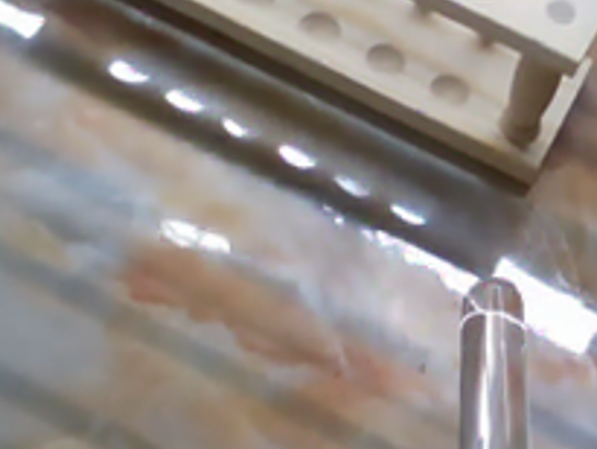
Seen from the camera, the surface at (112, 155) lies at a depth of 51.4 centimetres.
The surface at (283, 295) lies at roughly 48.9 centimetres from the camera.
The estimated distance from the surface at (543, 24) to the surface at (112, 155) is 17.0 centimetres.
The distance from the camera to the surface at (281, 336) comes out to 48.0 centimetres.
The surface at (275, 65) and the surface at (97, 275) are 11.7 centimetres apart.
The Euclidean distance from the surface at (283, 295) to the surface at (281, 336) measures 1.6 centimetres.
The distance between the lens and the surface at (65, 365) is 46.9 centimetres.
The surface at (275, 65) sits 54.3 centimetres from the camera.
